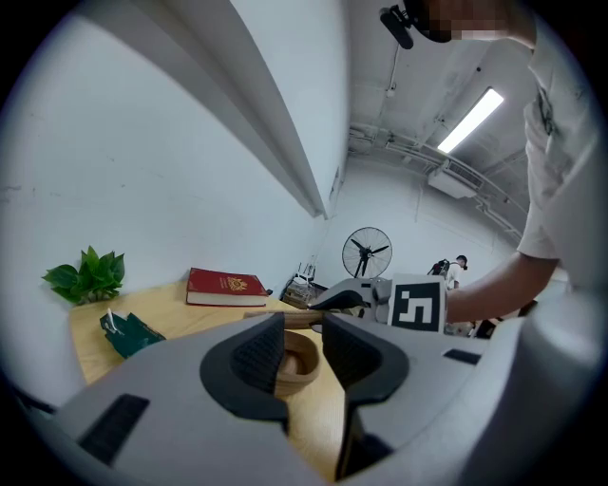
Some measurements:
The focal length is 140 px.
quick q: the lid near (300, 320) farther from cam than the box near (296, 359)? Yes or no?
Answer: no
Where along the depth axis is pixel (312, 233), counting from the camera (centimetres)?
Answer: approx. 261 cm
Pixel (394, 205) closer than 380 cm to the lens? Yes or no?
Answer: yes
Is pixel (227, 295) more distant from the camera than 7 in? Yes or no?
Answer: yes
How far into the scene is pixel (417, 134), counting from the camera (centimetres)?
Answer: approx. 178 cm
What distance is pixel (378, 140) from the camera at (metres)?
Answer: approx. 2.23 m
